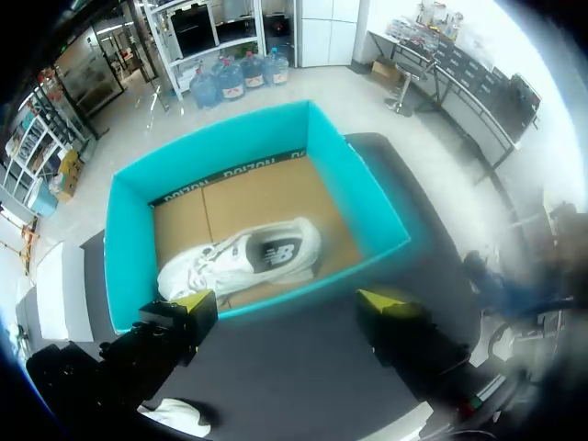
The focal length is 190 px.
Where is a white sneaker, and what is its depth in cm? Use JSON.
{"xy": [277, 253], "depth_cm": 29.4}
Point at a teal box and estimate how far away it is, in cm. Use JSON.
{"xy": [252, 137], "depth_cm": 33.4}
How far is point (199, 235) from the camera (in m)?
0.363
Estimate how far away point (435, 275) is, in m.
0.321
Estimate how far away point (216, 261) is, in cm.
24.9
